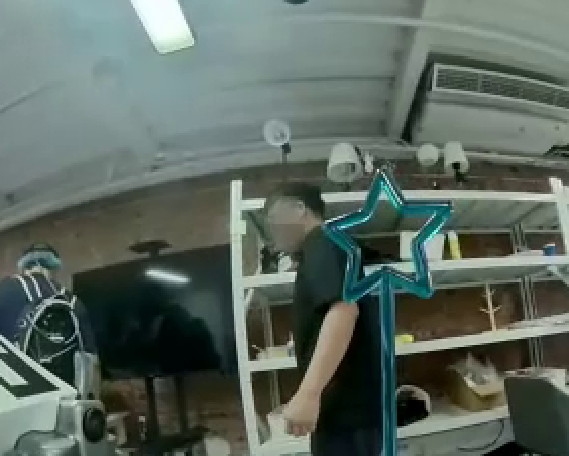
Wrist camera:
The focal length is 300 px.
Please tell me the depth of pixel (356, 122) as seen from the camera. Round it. 3.4 m
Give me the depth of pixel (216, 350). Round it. 2.2 m
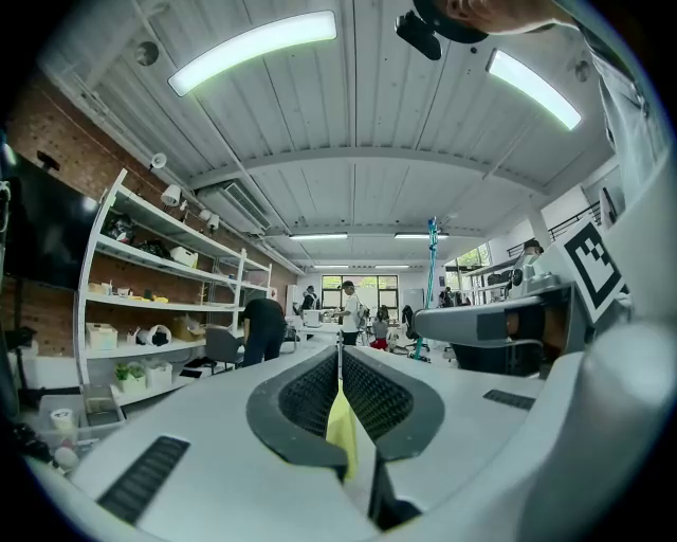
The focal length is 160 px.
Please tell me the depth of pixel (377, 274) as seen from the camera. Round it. 7.6 m
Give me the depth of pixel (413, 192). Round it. 3.1 m
